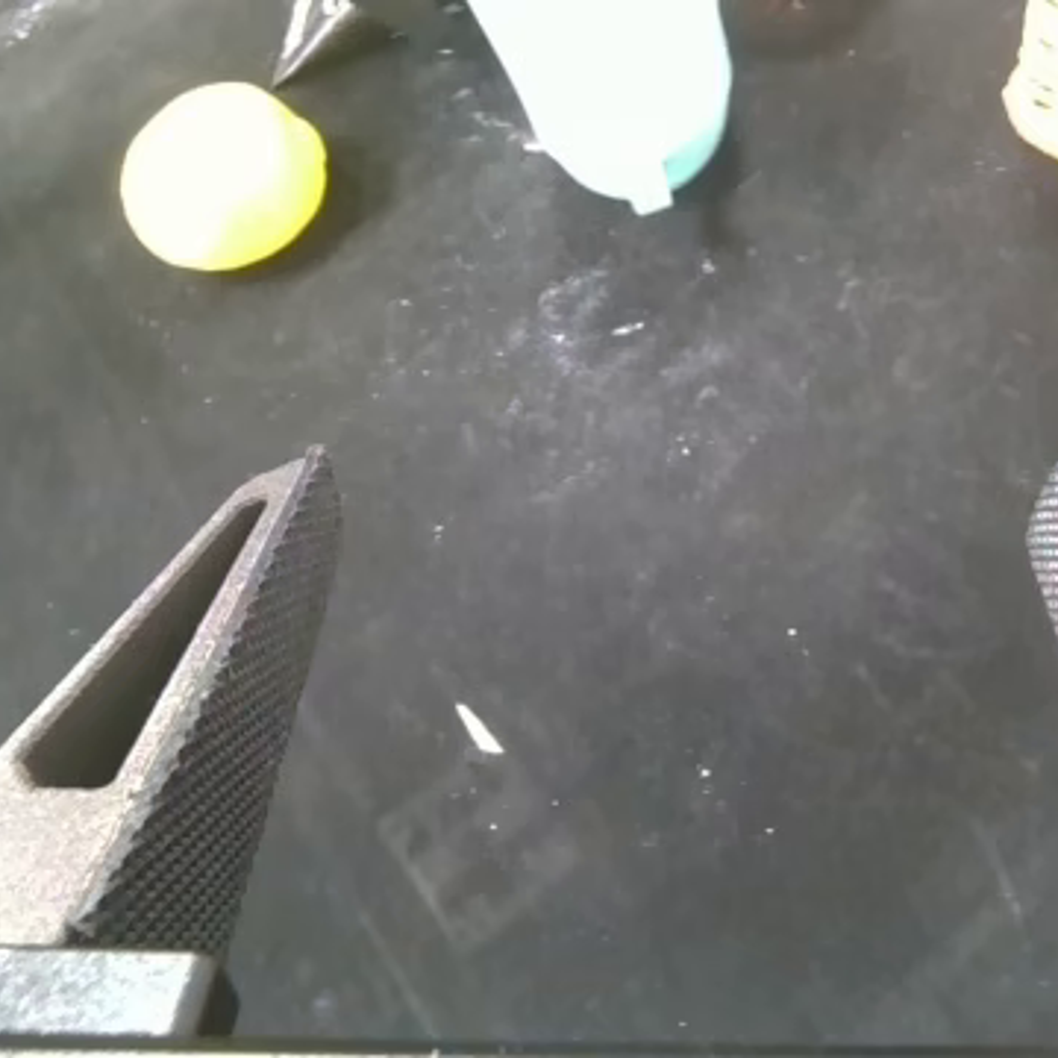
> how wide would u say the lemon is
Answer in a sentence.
Side to side, the width of the lemon is about 79mm.
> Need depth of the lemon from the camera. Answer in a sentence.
The distance between the camera and the lemon comes out to 373mm.
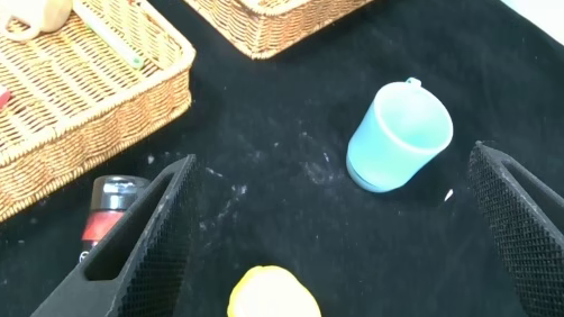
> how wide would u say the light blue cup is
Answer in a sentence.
Side to side, the width of the light blue cup is about 70mm.
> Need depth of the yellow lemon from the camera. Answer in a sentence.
The distance between the camera and the yellow lemon comes out to 252mm.
